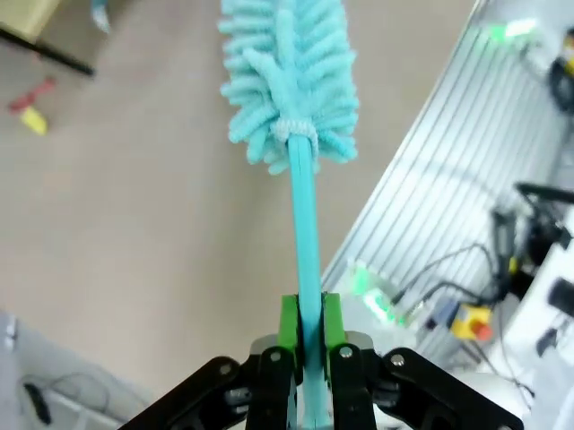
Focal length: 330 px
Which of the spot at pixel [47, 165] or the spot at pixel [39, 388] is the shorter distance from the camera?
the spot at pixel [47, 165]
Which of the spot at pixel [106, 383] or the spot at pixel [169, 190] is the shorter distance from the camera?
the spot at pixel [169, 190]
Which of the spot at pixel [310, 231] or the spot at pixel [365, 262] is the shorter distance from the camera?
the spot at pixel [310, 231]
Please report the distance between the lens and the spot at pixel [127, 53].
33.0 cm
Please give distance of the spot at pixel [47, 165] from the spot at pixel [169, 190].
17.8 cm
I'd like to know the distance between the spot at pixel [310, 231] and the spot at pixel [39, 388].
213.5 cm
